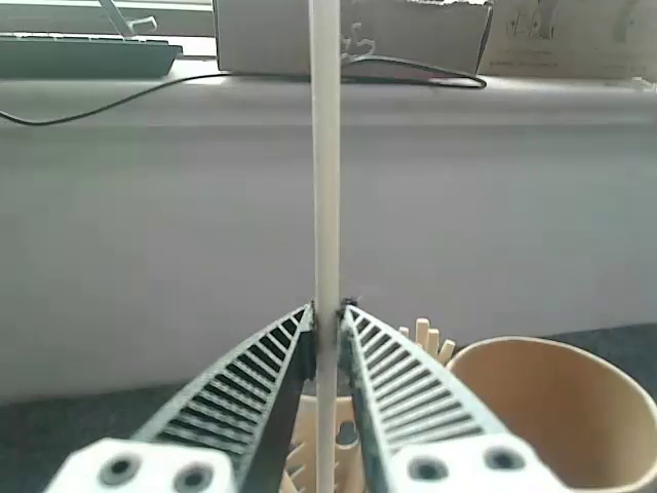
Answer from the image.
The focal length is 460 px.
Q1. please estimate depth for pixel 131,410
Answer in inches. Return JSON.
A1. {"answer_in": 16}

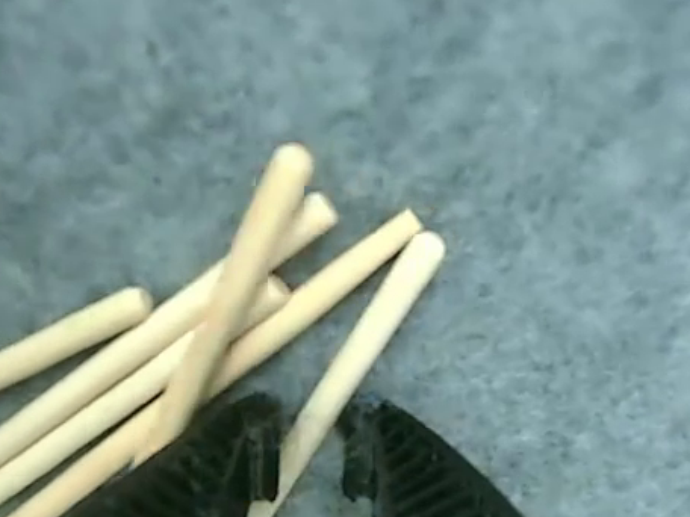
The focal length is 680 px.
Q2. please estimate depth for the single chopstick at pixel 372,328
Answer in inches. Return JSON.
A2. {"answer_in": 4}

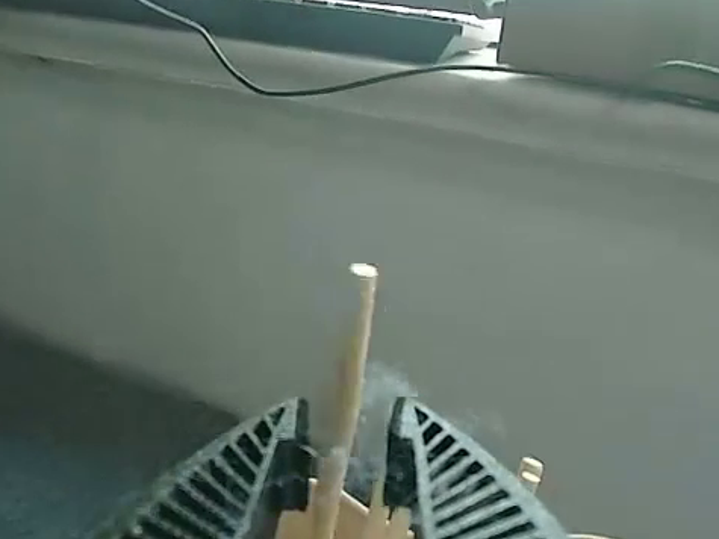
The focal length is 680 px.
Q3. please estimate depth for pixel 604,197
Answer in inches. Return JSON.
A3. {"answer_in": 14}

